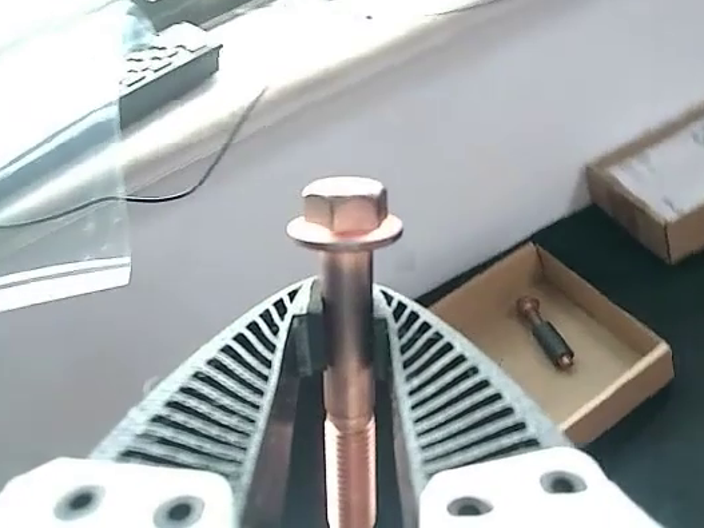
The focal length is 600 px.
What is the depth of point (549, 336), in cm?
50.8
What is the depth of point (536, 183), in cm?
57.0
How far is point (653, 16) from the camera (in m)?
0.53
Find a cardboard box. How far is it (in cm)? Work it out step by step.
Pixel: (624, 364)
Edge pixels: (488, 269), (635, 406)
Size in the image = sqrt((635 - 488)^2 + (406 - 269)^2) = 201 px
Real size ≈ 16.3 cm
Depth = focal length * real size / size in the image = 600 * 16.3 / 201 = 48.7 cm
